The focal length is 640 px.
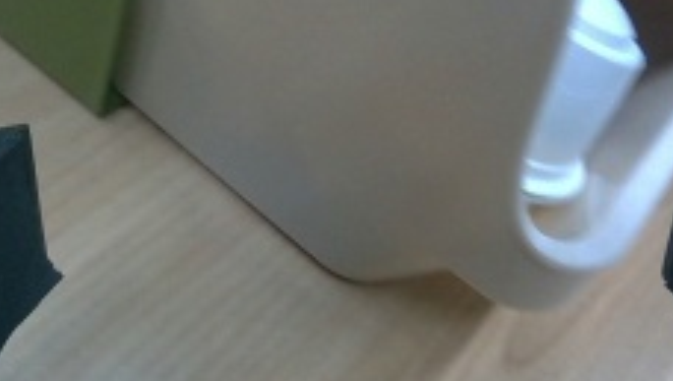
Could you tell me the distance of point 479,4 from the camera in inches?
3.43

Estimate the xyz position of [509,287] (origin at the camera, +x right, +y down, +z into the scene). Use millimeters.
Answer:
(32, 18, 123)

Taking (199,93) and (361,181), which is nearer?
(361,181)

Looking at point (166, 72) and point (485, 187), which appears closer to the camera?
point (485, 187)

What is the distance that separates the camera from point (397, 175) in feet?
0.410

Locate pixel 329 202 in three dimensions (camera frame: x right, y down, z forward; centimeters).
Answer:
(-0.2, 0.2, 15.0)

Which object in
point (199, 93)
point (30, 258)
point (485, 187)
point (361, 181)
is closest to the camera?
point (30, 258)

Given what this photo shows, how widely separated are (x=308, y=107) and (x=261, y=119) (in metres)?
0.020

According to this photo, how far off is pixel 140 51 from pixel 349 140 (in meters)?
0.074

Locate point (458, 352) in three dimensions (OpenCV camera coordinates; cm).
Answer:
(3.0, 3.9, 16.3)

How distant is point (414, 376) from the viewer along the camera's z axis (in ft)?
0.519

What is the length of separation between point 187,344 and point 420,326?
0.058 m

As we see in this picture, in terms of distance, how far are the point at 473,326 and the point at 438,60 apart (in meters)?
0.090

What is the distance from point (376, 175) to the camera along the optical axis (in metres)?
0.130

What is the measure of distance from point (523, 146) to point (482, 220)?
0.021 metres

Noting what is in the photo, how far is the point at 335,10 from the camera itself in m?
0.107

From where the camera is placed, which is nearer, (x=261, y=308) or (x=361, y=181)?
(x=361, y=181)

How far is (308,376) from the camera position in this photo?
155 millimetres

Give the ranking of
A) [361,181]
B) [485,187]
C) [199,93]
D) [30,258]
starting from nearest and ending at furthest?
[30,258], [485,187], [361,181], [199,93]

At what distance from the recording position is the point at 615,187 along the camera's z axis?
0.419 ft

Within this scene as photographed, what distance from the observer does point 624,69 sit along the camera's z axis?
0.387ft

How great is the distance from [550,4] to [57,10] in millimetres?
141

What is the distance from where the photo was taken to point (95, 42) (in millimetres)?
167
